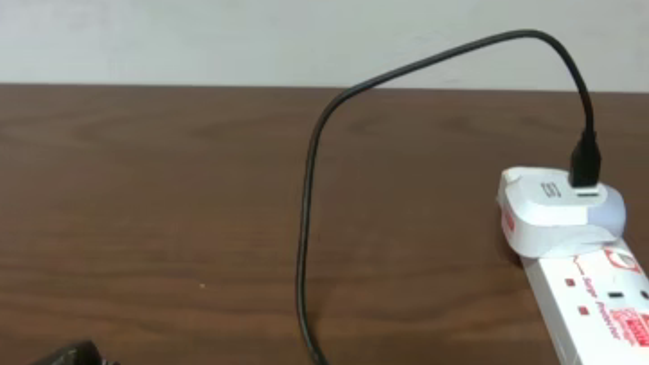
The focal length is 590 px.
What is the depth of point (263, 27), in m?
0.592
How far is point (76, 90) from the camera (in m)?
0.594
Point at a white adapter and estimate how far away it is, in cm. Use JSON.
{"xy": [622, 346], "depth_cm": 28.6}
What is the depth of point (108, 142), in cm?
50.1
